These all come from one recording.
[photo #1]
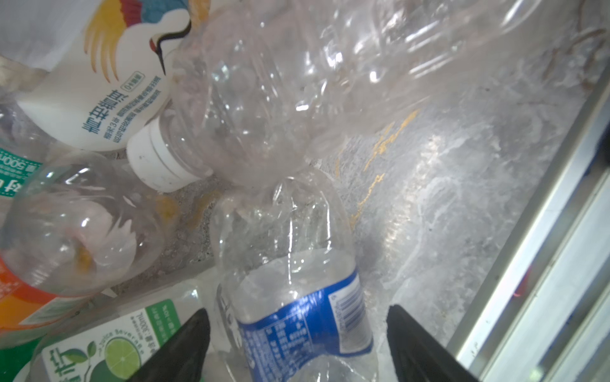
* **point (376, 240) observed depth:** 0.125 m
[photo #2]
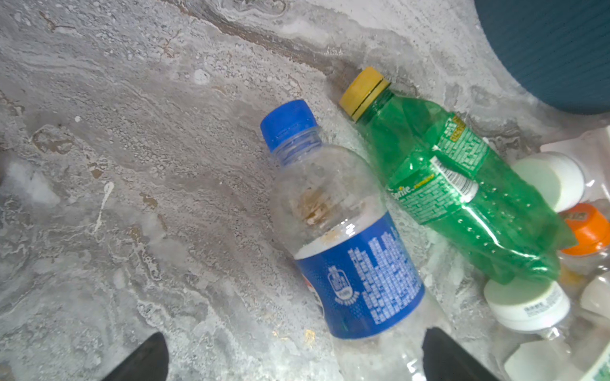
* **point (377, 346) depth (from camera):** 0.135 m
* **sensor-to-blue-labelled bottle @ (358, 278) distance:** 0.126 m
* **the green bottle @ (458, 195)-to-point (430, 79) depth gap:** 0.060 m
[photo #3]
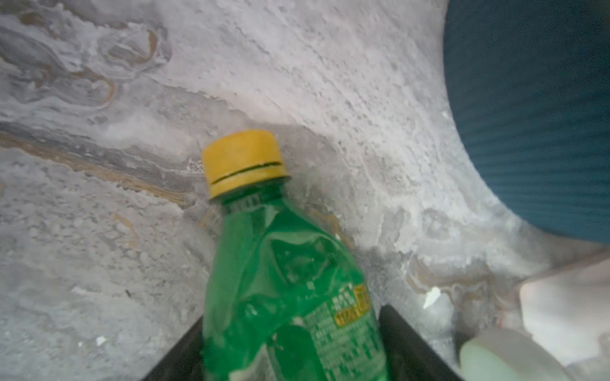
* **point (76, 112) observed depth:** 0.090 m
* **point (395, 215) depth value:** 0.113 m
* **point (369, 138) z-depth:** 0.110 m
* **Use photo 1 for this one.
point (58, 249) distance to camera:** 0.089 m
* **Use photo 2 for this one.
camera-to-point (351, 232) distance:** 0.129 m
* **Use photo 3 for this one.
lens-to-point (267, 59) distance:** 0.102 m
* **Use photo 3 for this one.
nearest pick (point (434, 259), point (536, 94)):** point (536, 94)
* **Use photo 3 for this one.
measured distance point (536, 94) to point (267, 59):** 0.111 m
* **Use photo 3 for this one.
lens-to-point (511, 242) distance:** 0.125 m
